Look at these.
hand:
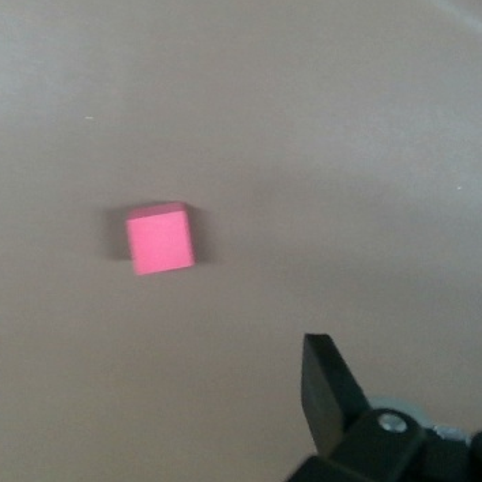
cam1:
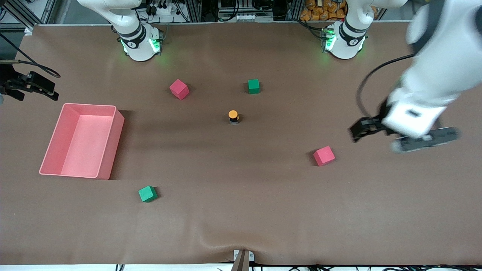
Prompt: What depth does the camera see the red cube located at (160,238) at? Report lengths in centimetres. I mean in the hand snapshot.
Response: about 54.5 cm

